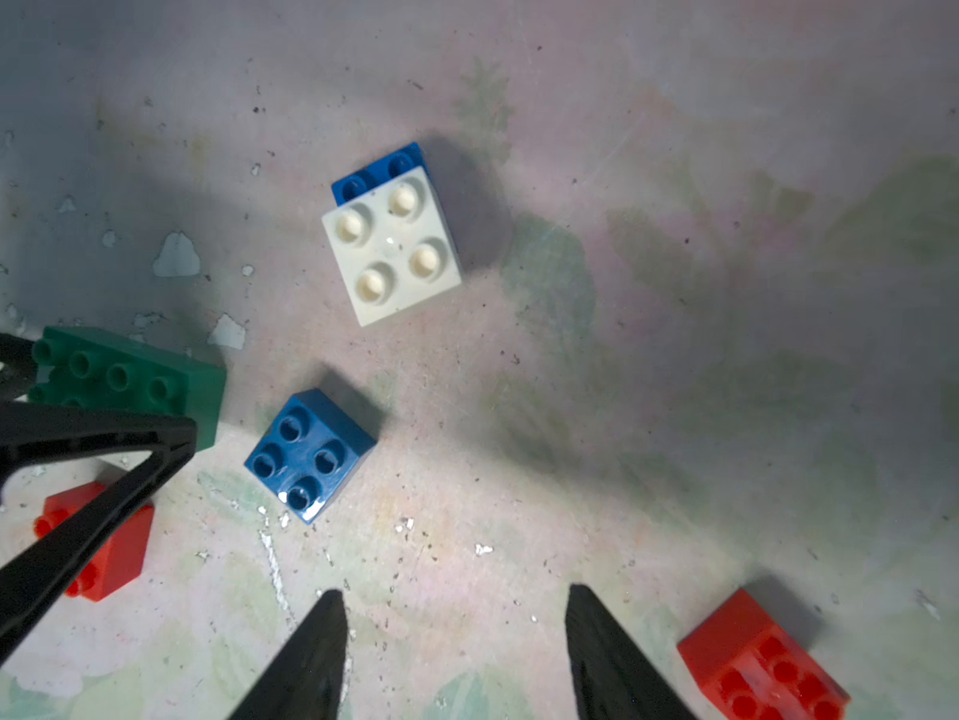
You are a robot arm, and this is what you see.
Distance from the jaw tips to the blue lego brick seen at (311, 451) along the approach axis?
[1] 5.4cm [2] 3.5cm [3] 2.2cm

[1]

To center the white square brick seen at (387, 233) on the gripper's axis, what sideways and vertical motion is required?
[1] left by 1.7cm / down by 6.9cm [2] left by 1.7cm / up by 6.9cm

[2]

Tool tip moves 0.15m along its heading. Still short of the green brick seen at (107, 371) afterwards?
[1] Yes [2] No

[2]

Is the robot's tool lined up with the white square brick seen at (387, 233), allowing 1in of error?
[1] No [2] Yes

[1]

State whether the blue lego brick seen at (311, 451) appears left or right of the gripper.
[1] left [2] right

[1]

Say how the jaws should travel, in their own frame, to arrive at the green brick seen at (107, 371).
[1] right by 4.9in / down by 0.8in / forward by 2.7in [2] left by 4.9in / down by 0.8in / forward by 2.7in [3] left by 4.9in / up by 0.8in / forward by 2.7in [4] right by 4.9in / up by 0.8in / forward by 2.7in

[3]

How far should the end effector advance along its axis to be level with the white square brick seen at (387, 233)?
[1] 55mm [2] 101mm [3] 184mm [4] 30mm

[1]

